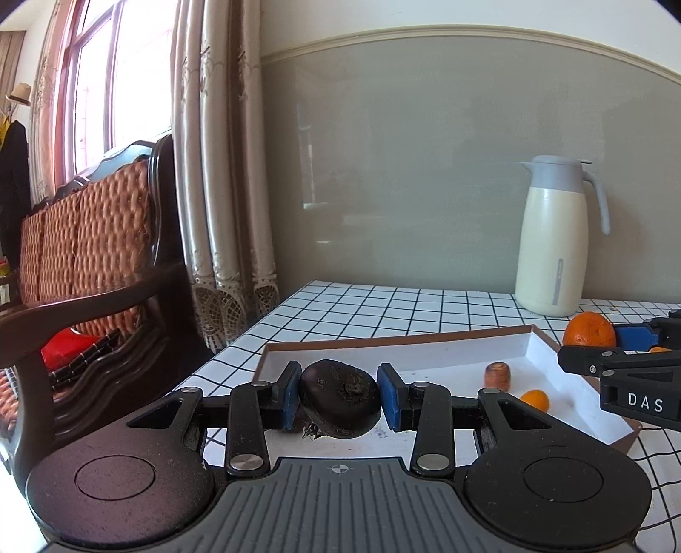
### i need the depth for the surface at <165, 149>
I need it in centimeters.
63.6

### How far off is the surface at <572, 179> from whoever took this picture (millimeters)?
398

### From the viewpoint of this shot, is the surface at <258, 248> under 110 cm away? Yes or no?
Yes

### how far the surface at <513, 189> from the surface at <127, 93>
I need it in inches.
58.1

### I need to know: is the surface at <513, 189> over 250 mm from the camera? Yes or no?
Yes

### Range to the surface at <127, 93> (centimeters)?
93.2

